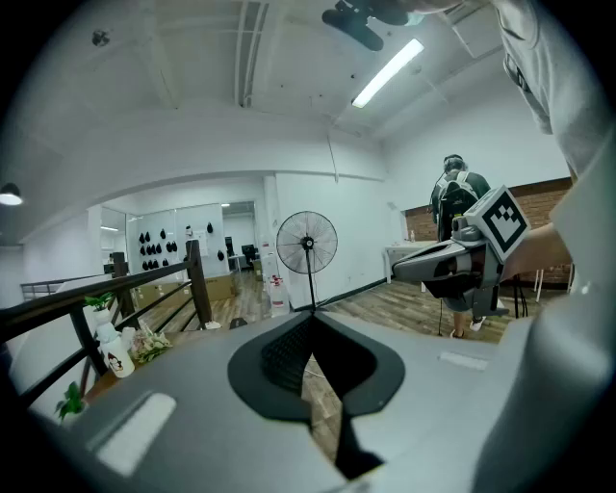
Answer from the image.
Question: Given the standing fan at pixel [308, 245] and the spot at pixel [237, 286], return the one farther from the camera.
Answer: The spot at pixel [237, 286] is further away.

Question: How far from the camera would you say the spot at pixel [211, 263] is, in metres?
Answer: Estimated at 3.267 m.

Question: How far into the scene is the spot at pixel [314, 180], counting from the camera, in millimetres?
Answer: About 2238 mm from the camera.

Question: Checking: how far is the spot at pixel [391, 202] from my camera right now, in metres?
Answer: Roughly 2.871 m.

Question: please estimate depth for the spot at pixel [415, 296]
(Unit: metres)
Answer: Looks like 1.916 m.

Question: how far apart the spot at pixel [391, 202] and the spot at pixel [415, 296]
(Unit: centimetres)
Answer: Close to 197.8 cm.

